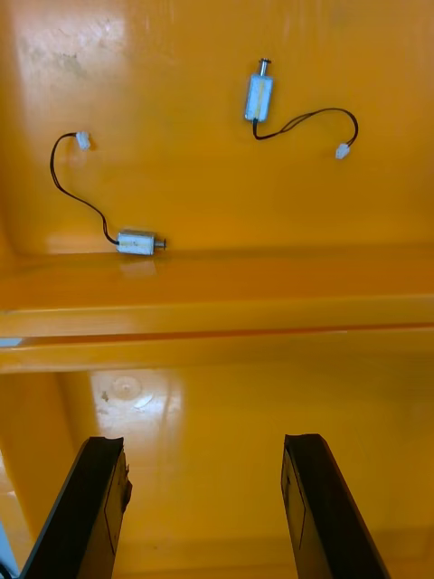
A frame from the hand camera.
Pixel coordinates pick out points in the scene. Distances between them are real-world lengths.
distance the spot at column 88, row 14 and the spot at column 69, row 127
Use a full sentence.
The distance of the spot at column 88, row 14 from the spot at column 69, row 127 is about 2.1 inches.
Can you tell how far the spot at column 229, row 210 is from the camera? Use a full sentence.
The camera sees the spot at column 229, row 210 at a depth of 8.2 inches.
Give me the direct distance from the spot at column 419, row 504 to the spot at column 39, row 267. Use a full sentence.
The spot at column 39, row 267 lies at a distance from the spot at column 419, row 504 of about 14.1 inches.
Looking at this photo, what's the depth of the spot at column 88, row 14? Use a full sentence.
The spot at column 88, row 14 lies at roughly 6.7 inches from the camera.
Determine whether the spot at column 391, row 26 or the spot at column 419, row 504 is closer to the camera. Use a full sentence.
In the depth comparison of the spot at column 391, row 26 and the spot at column 419, row 504, the closer one is the spot at column 391, row 26.
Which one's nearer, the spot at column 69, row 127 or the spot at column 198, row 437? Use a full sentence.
Of the spot at column 69, row 127 and the spot at column 198, row 437, the one in front from the camera's view is the spot at column 69, row 127.
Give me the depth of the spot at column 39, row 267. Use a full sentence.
The spot at column 39, row 267 has a depth from the camera of 8.0 inches.
